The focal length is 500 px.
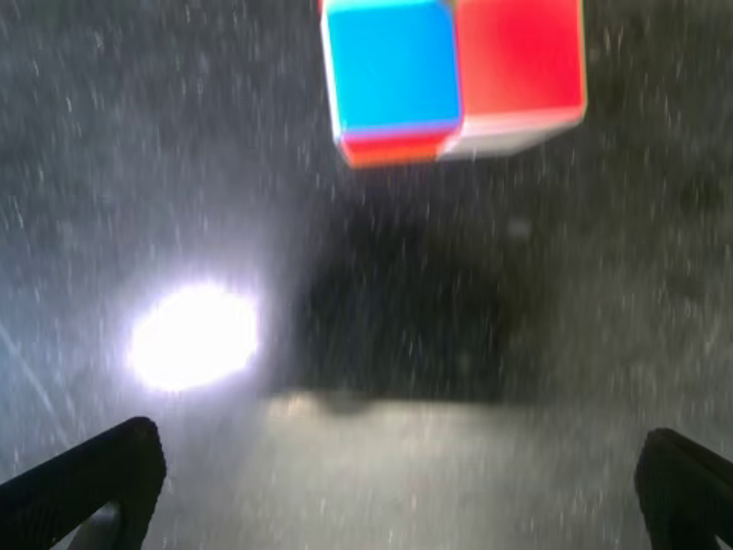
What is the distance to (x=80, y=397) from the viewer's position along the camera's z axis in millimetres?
160

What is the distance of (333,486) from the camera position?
6.31 inches

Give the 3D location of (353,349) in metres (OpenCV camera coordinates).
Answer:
(-0.004, 0.023, 0.156)

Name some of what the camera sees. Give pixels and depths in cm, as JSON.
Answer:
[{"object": "cube", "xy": [452, 75], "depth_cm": 9.7}]

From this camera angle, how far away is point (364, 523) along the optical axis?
16.1 cm

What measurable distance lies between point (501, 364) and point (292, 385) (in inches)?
2.60

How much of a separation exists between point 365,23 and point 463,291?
0.084 m

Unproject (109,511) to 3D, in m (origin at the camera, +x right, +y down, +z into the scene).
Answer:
(-0.041, 0.038, 0.083)

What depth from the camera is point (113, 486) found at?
0.082m

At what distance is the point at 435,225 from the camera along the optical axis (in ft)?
0.498

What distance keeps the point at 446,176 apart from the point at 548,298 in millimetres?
50

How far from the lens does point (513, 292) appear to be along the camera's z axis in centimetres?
15.3

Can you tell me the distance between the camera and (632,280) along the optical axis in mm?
152

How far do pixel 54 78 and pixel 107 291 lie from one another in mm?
63

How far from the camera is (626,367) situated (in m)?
0.154
